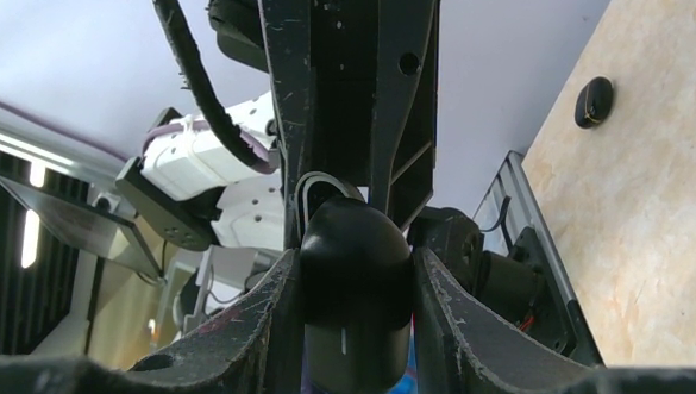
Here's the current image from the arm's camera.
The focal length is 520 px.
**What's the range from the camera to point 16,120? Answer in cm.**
87.6 centimetres

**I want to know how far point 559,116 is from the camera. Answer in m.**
0.637 metres

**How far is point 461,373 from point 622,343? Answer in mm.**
354 millimetres

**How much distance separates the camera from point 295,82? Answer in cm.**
19.5 centimetres

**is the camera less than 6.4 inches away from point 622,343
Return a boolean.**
false

